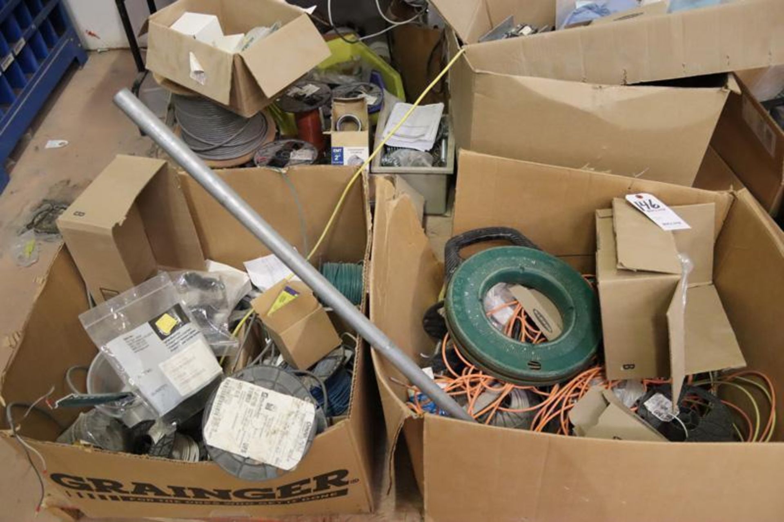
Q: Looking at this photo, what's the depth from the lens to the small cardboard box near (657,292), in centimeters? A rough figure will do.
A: Roughly 151 centimeters.
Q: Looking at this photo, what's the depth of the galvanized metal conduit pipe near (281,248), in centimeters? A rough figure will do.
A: Roughly 120 centimeters.
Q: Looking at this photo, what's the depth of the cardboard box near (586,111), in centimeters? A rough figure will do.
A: Roughly 165 centimeters.
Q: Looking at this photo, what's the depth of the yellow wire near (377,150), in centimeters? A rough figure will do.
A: Roughly 191 centimeters.
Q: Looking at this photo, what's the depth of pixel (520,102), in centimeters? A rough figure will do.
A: Roughly 167 centimeters.
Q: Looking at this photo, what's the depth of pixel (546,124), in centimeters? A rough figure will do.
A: Roughly 170 centimeters.
